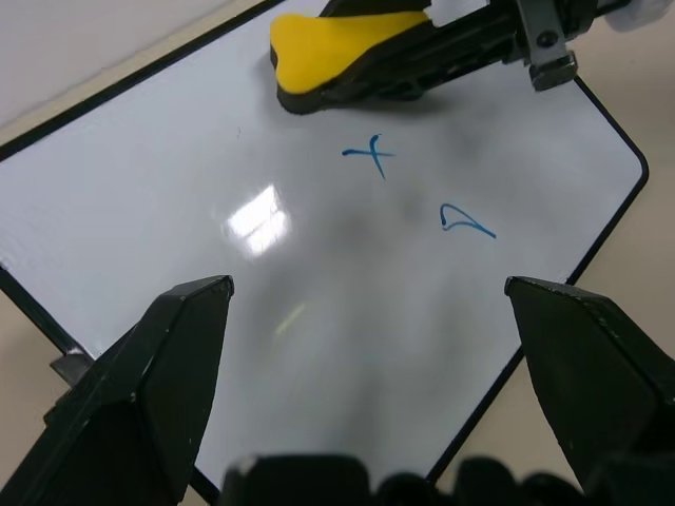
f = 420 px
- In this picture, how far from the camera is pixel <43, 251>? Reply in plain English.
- Approximately 13.5 cm.
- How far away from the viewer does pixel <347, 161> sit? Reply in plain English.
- It's about 17.8 cm away.
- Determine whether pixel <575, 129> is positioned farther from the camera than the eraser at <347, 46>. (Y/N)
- Y
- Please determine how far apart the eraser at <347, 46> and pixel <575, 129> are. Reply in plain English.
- Straight line: 14.0 cm.
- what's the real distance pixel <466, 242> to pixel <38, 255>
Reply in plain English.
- I'd say 16.6 cm.
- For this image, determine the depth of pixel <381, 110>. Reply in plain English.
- Pixel <381, 110> sits about 18.8 cm away.
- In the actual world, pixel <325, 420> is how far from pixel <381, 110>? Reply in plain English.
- Roughly 13.4 cm in a straight line.
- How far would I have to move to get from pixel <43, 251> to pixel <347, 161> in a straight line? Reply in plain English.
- It comes to 11.6 cm.
